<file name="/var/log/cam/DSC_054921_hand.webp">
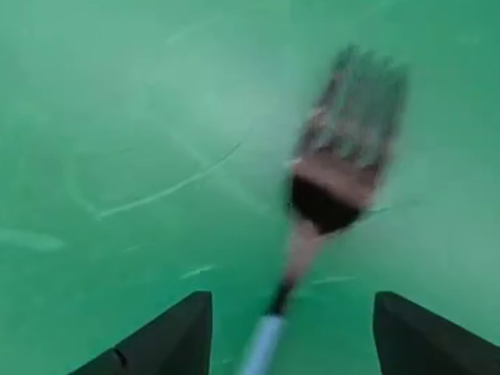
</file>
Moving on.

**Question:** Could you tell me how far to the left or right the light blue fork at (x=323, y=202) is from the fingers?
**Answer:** right: 1.3 cm

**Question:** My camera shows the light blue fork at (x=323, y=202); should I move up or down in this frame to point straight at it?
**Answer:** up

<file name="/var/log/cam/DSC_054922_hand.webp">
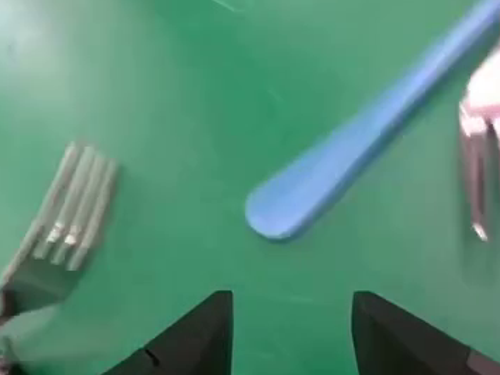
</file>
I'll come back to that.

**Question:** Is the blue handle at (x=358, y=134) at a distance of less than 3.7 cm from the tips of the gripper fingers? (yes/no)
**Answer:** no

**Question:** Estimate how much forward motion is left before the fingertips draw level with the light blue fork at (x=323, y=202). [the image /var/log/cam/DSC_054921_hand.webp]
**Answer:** 4.8 cm

